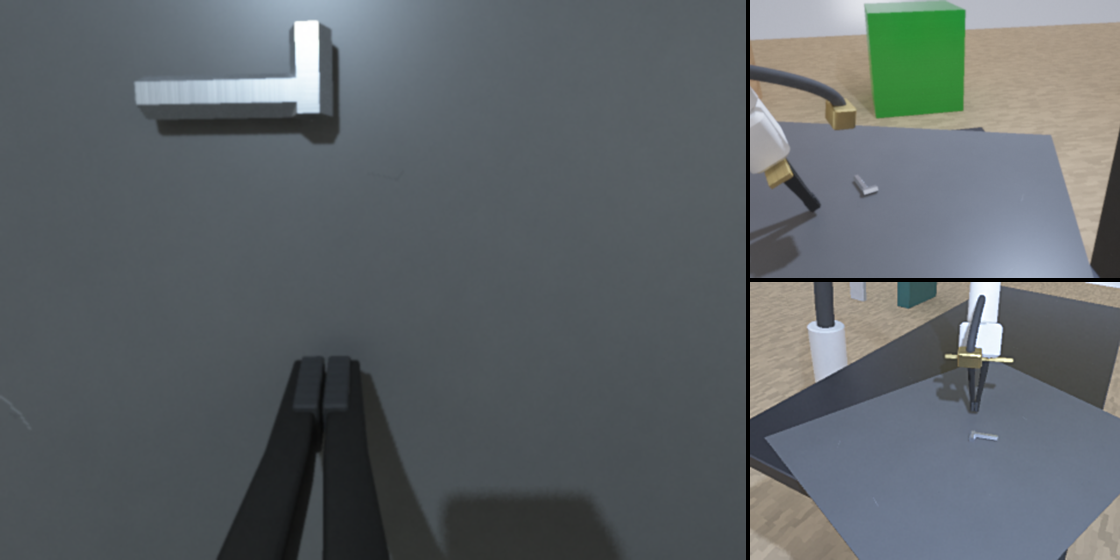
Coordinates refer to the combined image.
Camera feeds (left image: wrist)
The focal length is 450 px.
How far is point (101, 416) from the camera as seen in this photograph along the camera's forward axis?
0.400 ft

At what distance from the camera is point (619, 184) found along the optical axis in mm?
106

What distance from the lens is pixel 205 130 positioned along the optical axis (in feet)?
0.360

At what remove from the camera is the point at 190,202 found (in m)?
0.112

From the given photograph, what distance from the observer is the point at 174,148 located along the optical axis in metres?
0.111

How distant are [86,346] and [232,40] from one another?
0.087 meters

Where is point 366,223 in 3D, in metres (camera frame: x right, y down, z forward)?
(-0.002, -0.014, 0.110)

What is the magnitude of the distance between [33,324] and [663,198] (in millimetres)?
163

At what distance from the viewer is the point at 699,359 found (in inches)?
4.33

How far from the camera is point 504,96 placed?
10.4 centimetres

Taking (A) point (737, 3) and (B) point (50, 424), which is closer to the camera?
(A) point (737, 3)

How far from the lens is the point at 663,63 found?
10.1 centimetres

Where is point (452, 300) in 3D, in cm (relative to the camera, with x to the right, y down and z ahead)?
(2.0, 0.5, 11.2)

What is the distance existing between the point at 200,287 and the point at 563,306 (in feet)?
0.301

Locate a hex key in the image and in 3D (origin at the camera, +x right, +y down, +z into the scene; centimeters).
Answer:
(250,89), at (-2.7, -4.2, 10.0)

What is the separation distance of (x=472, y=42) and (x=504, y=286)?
58 millimetres
